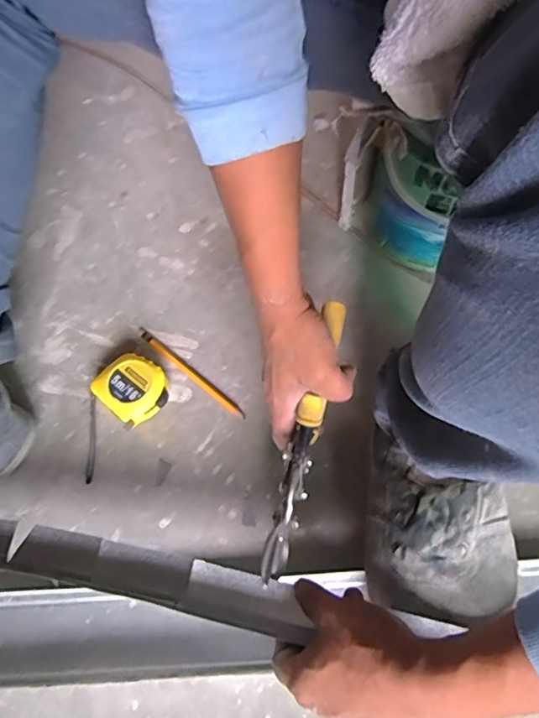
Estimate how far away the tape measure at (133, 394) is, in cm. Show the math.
Edges: (108, 364), (159, 411)
Real size across the view ≈ 7.5 cm
Size in the image = √((159 − 108)² + (411 − 364)²) = 69 px
Focal length ≈ 530 px
Depth = focal length × real size / size in the image = 530 × 7.5 / 69 = 57.6 cm
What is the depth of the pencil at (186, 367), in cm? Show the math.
Edges: (140, 330), (244, 417)
Real size across the view ≈ 15.4 cm
Size in the image = √((244 − 140)² + (417 − 330)²) = 136 px
Depth = focal length × real size / size in the image = 530 × 15.4 / 136 = 60.0 cm
